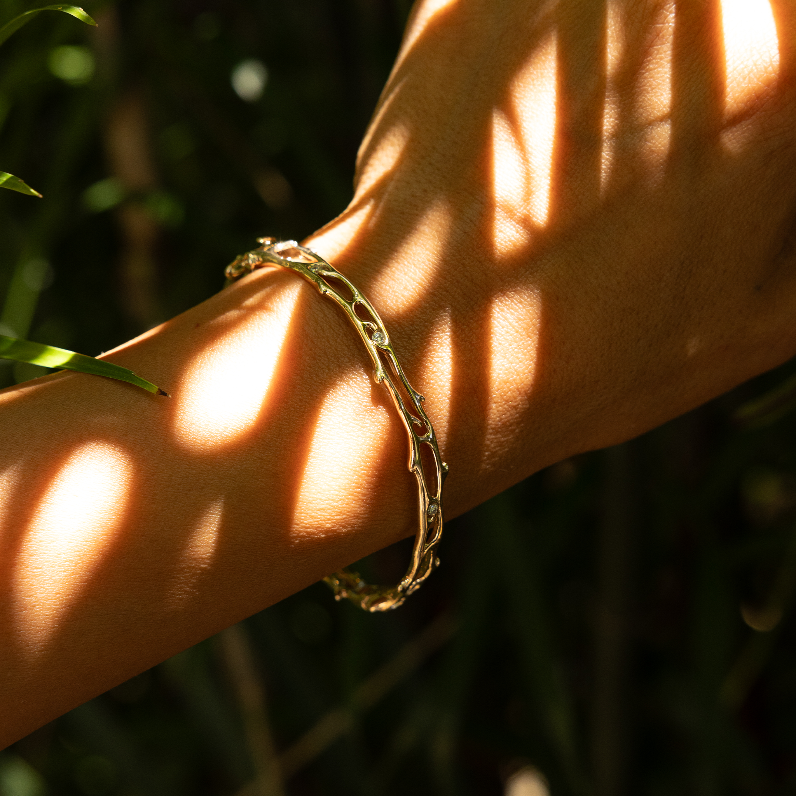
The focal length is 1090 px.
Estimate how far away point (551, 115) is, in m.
0.186
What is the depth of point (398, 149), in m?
0.195
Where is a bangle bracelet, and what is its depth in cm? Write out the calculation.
Pixel: (400, 400)
Opposite edges: (294, 241), (425, 578)
Size in pixels = sqrt((425 - 294)**2 + (578 - 241)**2) = 362 px
Physical size ~ 6.0 cm
Depth = focal length * physical size / size in pixels = 1090 * 6.0 / 362 = 18.1 cm
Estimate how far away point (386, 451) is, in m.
0.181
